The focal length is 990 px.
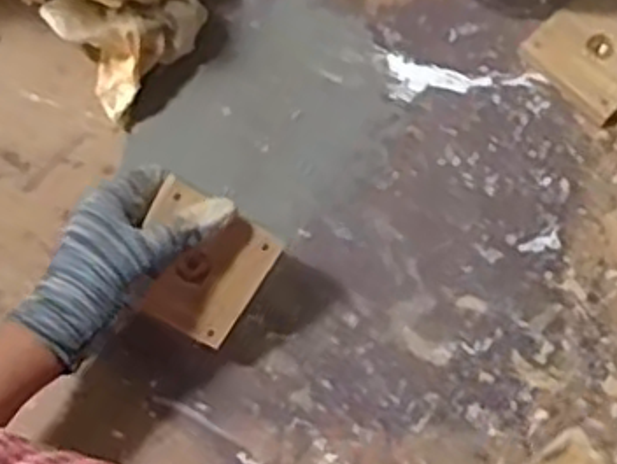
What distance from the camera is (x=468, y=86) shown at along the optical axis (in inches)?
29.40

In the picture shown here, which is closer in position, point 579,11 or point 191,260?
point 191,260

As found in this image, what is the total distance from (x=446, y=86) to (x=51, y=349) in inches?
14.18

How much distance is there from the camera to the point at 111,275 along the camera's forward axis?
0.565 m

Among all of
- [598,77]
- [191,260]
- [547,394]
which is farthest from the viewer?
[598,77]

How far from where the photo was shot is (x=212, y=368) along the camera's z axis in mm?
661

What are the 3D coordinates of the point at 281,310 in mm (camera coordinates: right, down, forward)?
(-20, 57, 716)

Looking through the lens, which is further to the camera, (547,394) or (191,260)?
(547,394)

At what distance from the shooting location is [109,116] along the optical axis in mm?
714

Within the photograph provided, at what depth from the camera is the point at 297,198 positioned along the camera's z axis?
71.5cm

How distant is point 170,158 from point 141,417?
190mm

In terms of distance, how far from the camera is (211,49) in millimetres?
744

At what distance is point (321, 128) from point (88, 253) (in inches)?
9.02

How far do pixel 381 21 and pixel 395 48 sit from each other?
25mm

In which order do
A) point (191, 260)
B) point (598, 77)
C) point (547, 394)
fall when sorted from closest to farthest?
1. point (191, 260)
2. point (547, 394)
3. point (598, 77)

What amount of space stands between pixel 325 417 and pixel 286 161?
0.618ft

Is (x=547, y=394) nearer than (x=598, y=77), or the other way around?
(x=547, y=394)

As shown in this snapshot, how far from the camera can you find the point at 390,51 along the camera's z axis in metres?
0.754

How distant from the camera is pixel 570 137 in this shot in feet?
2.415

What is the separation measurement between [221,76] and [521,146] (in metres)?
0.226

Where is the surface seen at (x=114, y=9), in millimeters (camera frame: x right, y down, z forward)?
(-137, -158, 695)

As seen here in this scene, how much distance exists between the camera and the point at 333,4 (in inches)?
30.05

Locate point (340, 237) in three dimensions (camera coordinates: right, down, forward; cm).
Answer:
(2.3, 0.4, 70.7)
